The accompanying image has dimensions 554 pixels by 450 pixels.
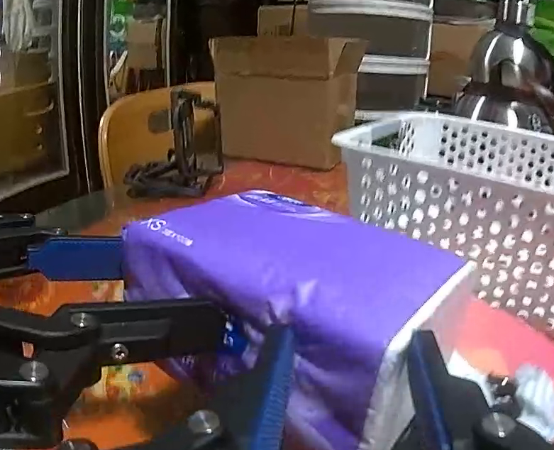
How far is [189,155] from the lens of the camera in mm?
575

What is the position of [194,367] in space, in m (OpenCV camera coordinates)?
(-0.034, 0.055, 0.162)

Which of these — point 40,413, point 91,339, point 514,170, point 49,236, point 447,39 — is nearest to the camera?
point 40,413

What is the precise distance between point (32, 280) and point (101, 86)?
0.701 metres

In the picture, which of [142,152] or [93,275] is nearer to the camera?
[93,275]

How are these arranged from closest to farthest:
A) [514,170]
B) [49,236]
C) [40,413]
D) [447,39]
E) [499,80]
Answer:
[40,413]
[49,236]
[514,170]
[499,80]
[447,39]

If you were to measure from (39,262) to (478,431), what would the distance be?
6.41 inches

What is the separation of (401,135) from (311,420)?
36.6cm

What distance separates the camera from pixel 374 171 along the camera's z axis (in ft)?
1.043

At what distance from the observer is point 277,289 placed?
0.449 feet

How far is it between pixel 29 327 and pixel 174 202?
0.475m

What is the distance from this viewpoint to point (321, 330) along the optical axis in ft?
0.396

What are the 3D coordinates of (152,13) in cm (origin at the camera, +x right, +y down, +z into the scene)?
(-54.9, -87.1, 162.8)

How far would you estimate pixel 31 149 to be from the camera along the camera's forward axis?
43.79 inches

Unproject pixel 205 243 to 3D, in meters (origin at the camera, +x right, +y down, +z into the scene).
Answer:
(-0.027, 0.007, 0.163)

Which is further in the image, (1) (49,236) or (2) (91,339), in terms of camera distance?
(1) (49,236)

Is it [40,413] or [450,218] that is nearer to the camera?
[40,413]

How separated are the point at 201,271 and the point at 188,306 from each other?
0.069 feet

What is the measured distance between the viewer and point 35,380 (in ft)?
0.245

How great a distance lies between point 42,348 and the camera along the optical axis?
0.090 metres

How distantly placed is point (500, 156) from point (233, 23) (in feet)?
3.676

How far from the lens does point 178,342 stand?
13.2cm

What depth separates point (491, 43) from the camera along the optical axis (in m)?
0.511
